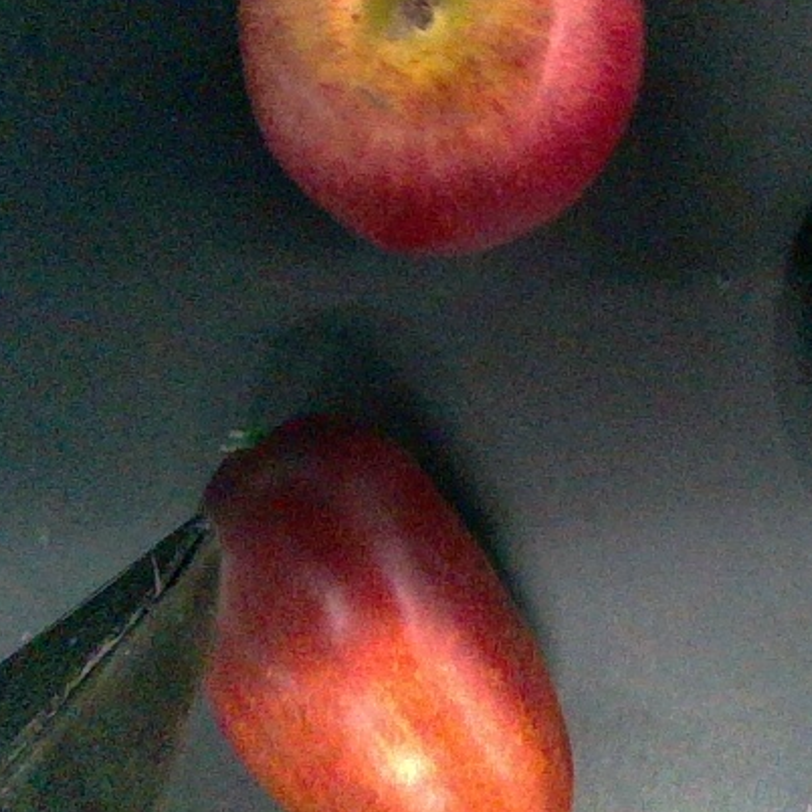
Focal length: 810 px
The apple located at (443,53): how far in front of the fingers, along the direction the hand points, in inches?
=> about 2.5 in
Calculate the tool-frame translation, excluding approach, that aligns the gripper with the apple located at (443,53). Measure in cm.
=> left by 1.5 cm; up by 4.9 cm
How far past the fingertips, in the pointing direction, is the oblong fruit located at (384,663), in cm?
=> about 2.6 cm
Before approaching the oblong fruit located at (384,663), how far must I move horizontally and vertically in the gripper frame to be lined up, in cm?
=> left by 2.7 cm; down by 5.2 cm
